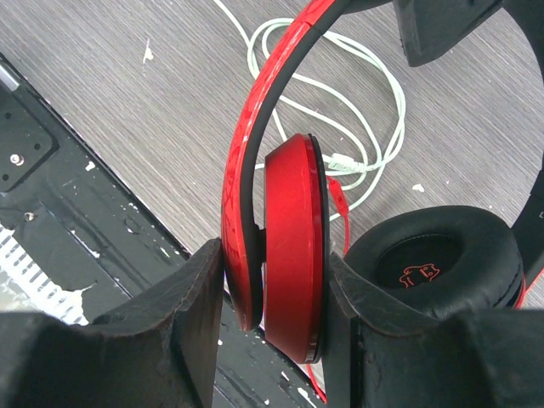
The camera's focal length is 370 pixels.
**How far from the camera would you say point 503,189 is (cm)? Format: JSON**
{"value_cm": 33.3}

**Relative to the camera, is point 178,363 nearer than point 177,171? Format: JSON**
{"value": true}

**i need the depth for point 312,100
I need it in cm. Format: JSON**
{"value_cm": 34.0}

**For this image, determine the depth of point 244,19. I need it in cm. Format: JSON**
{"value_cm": 34.6}

